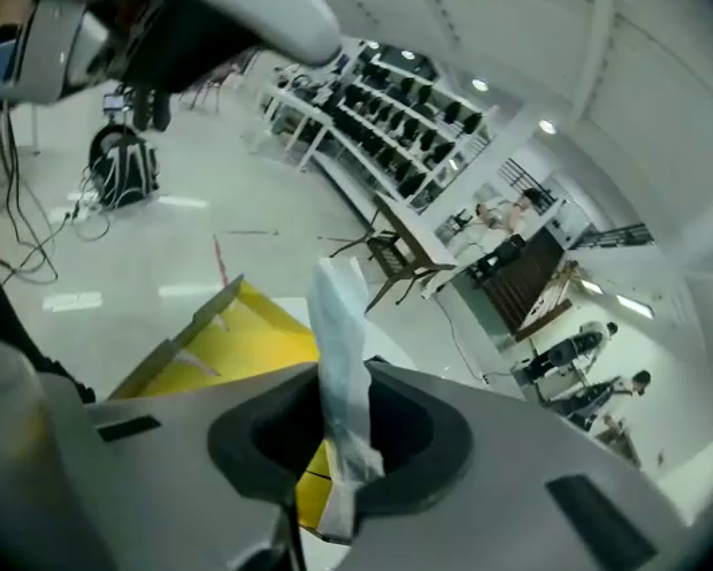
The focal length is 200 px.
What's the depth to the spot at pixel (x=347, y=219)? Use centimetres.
roughly 220.8 centimetres
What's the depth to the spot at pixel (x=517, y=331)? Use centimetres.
roughly 327.6 centimetres
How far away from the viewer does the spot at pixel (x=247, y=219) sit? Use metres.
roughly 1.233 metres
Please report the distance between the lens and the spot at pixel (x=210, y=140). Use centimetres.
roughly 145.9 centimetres
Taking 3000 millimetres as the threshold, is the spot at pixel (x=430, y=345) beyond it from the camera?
no
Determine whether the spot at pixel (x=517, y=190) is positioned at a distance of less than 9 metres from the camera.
yes
